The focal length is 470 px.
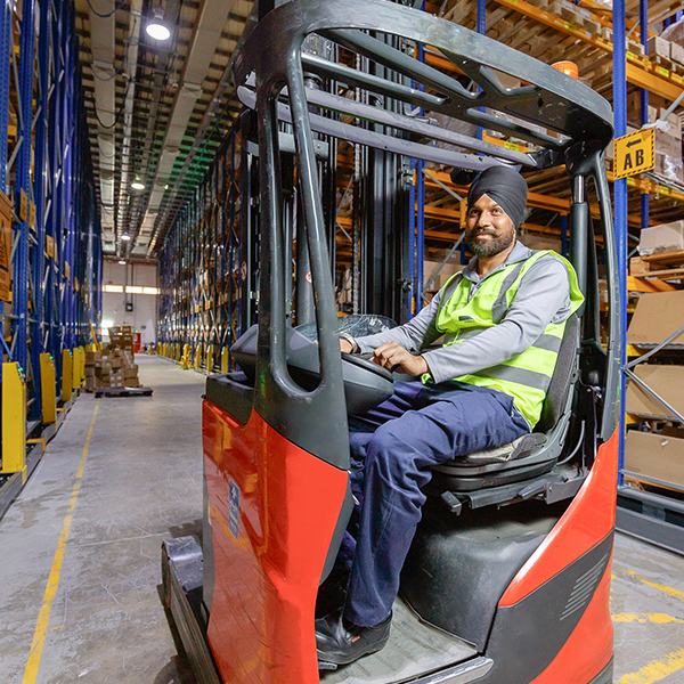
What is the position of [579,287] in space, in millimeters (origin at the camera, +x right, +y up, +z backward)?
(1035, 236, -2062)

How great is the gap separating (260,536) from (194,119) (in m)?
15.5

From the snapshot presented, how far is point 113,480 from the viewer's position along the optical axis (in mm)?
4648

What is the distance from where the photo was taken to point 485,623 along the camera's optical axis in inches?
58.2

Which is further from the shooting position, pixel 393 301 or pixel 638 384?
pixel 638 384

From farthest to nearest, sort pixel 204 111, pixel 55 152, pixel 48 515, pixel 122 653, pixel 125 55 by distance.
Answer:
1. pixel 204 111
2. pixel 125 55
3. pixel 55 152
4. pixel 48 515
5. pixel 122 653

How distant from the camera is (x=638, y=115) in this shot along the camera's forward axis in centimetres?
625

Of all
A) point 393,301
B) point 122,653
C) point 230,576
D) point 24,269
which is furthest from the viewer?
point 24,269

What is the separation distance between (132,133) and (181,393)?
939 centimetres

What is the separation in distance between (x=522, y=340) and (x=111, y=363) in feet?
36.9

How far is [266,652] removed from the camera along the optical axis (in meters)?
1.26

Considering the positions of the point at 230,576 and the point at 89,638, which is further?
the point at 89,638

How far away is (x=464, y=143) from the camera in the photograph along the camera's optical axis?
2.24m

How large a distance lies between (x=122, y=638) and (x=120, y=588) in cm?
50

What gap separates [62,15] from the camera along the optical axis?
776 centimetres

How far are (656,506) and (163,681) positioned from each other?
3.52 meters

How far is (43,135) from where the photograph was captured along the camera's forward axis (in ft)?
20.9

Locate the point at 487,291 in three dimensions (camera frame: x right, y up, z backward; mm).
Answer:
(630, 220, -2053)

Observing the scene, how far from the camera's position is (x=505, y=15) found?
17.7ft

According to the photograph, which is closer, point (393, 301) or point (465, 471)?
point (465, 471)

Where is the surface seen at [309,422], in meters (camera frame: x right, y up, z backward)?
(-0.08, -0.20, -1.20)

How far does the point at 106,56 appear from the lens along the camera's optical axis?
32.7ft

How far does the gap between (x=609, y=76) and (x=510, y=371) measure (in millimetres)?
6053
